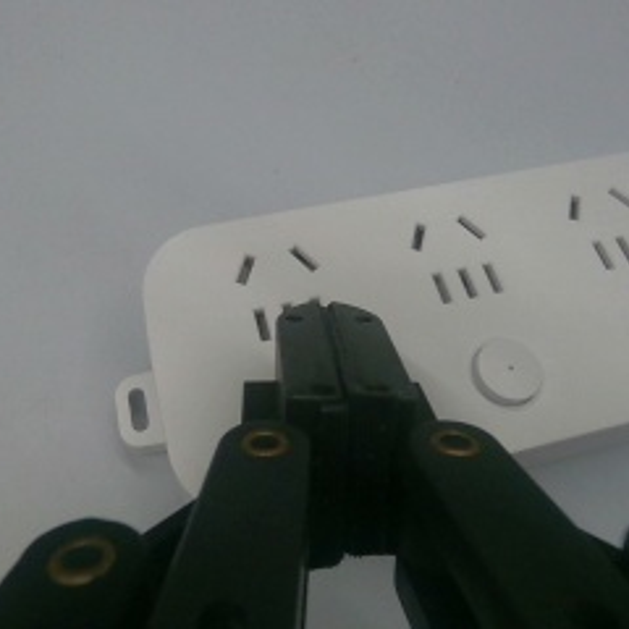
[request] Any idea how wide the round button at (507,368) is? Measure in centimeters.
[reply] 1.5 centimeters
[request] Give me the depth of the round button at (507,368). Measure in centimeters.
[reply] 11.9 centimeters
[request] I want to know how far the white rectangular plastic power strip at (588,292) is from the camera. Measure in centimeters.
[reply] 13.0 centimeters
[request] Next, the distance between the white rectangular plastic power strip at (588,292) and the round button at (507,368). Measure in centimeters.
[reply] 3.0 centimeters
